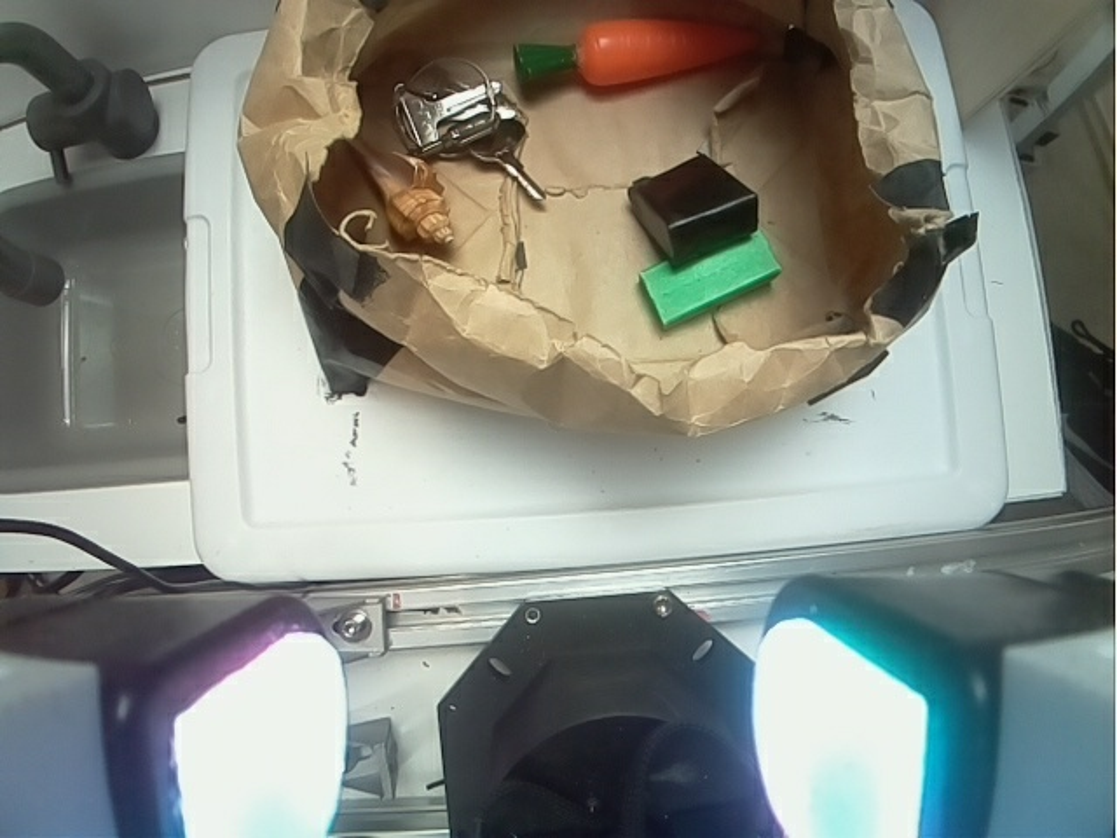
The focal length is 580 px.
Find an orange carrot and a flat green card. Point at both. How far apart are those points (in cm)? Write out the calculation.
Orange carrot: pixel (662, 48), depth: about 27.5 cm
Flat green card: pixel (709, 281), depth: about 26.9 cm
Gap across the image: about 12.1 cm
Depth gap = 27.5 - 26.9 = 0.6 cm
Total distance = sqrt(gap across the image^2 + depth gap^2) = sqrt(12.1^2 + 0.6^2) = 12.1 cm
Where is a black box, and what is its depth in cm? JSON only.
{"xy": [693, 206], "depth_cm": 25.1}
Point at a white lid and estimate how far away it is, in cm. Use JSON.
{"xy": [613, 472], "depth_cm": 28.1}
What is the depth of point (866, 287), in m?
0.259
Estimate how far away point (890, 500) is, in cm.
27.6
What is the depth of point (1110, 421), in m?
0.274
